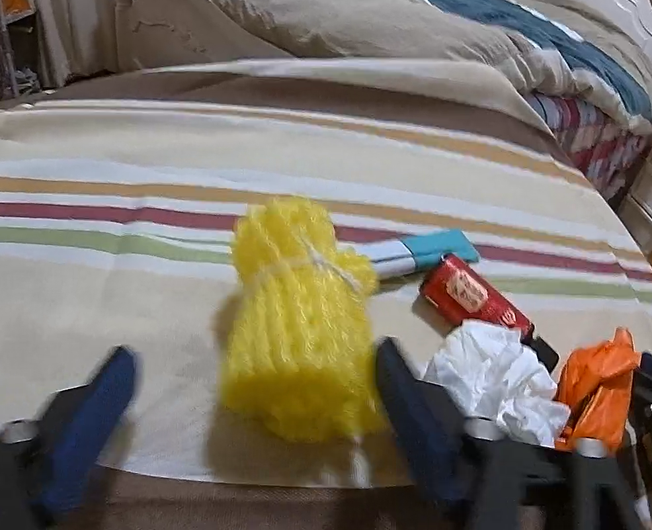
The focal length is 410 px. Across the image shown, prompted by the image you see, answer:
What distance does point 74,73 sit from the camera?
4.617 ft

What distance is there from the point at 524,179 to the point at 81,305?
29.8 cm

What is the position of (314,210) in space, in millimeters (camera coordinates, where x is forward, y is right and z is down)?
(134, -4, -18)

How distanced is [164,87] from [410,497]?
295mm

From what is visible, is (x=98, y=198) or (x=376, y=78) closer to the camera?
(x=98, y=198)

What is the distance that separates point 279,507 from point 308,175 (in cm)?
17.3

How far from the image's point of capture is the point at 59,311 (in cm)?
13.7

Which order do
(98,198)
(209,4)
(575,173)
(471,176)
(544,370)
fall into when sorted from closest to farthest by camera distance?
(544,370) → (98,198) → (471,176) → (575,173) → (209,4)

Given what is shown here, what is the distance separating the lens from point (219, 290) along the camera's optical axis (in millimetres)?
163

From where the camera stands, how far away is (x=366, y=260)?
5.28 inches

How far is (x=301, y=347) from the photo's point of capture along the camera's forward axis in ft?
0.330

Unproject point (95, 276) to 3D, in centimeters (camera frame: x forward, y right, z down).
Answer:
(15.3, -9.7, 0.6)

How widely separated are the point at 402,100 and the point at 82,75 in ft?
5.781

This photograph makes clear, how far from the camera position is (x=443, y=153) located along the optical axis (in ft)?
0.904

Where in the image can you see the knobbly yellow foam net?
(301, 331)

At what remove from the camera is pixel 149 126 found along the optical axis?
0.760ft

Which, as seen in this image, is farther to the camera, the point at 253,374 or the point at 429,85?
the point at 429,85

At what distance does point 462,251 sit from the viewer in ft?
0.674
